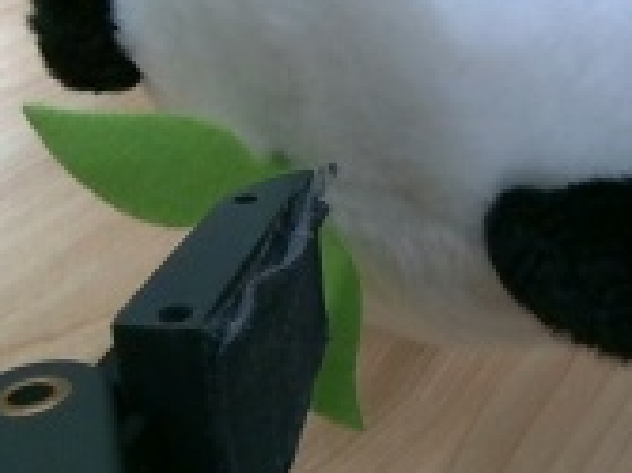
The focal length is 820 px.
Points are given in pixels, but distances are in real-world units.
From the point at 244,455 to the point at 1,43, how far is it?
241mm

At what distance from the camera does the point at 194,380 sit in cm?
7.4

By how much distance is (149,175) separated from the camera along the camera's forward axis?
159 mm

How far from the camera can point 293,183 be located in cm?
10.3

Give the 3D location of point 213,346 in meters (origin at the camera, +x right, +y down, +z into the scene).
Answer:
(-0.008, 0.009, 0.074)

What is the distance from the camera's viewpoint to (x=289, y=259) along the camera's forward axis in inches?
3.63

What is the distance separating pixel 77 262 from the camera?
0.755 ft

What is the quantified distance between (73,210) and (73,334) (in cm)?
4.1

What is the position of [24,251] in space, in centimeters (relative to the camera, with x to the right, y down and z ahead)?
(-7.3, 0.4, 23.3)

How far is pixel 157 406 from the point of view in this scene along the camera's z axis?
0.248 feet

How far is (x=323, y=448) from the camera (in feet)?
0.64

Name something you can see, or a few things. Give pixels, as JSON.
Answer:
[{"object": "green felt leaf", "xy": [141, 160]}]

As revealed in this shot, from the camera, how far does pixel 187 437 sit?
76mm
